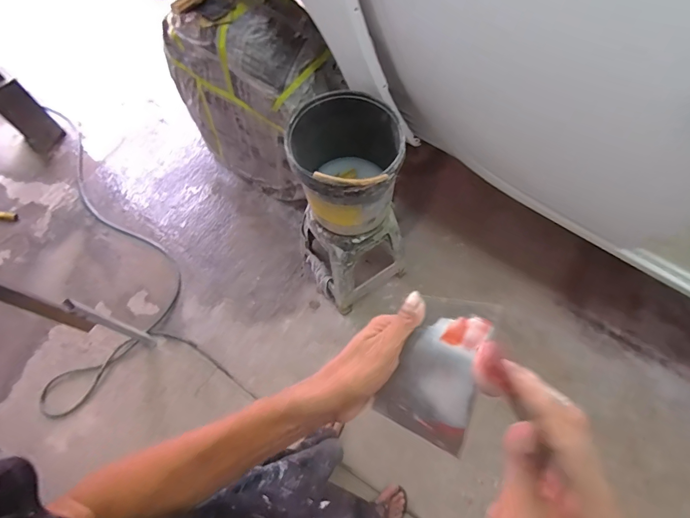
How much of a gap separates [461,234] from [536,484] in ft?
5.11

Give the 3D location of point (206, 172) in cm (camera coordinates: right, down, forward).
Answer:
(-63.2, -40.0, 186.3)

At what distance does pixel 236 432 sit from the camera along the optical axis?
0.37m

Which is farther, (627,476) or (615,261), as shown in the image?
(615,261)

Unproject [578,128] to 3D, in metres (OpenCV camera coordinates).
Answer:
(0.552, -0.308, 0.880)

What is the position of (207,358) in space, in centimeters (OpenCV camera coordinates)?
(-52.9, 38.7, 157.0)

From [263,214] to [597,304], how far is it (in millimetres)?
1455

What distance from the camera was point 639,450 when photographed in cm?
126.9

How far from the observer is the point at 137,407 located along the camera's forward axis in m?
1.49

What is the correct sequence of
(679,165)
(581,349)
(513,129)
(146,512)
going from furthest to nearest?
(581,349) > (513,129) > (679,165) > (146,512)

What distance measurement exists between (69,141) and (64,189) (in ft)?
0.83

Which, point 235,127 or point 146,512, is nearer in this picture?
point 146,512

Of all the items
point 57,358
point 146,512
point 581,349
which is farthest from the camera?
point 57,358

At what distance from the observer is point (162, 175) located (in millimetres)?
1857

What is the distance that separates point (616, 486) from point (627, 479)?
0.04 m

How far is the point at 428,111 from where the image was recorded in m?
1.09

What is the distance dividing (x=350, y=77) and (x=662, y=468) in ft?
5.36

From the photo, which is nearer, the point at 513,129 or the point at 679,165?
the point at 679,165

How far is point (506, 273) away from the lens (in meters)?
1.71

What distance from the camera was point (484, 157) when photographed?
1.10 metres

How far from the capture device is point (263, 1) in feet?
3.83

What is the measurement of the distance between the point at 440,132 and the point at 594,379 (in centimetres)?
101.9

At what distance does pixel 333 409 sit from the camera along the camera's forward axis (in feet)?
1.18
